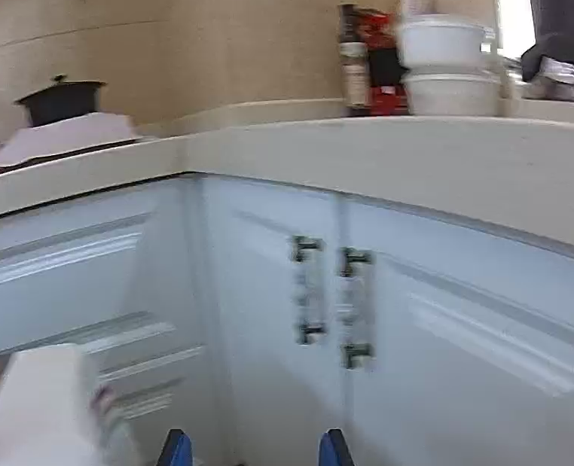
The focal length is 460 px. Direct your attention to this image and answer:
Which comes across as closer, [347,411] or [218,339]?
[347,411]

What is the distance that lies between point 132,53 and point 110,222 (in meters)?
0.701

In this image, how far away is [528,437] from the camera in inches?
10.55

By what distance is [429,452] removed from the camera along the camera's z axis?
36.7 cm

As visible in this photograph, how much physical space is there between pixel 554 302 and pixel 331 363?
0.297m

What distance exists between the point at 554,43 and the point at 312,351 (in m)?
0.637

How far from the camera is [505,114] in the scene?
0.799 meters

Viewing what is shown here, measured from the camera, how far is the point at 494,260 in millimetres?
284

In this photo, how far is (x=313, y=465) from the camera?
1.923 ft

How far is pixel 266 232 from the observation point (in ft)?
1.916

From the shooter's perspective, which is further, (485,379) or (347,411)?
(347,411)

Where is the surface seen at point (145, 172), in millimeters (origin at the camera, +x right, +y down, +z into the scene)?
(-219, -102, 709)

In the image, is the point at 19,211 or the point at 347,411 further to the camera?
the point at 19,211

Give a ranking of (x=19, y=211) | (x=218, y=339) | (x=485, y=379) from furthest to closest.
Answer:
(x=218, y=339)
(x=19, y=211)
(x=485, y=379)

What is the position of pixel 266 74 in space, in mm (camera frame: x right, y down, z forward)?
(-36, -309, 866)

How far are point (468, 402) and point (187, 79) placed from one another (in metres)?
0.950

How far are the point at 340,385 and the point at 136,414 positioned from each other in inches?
18.91

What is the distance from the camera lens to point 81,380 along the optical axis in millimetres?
364

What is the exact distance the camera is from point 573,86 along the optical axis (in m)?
0.665

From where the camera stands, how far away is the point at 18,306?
649 millimetres

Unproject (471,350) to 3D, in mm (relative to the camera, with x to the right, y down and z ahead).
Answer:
(136, 81, 314)

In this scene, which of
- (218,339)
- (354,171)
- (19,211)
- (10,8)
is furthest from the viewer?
(10,8)

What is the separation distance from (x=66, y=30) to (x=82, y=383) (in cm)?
109.2
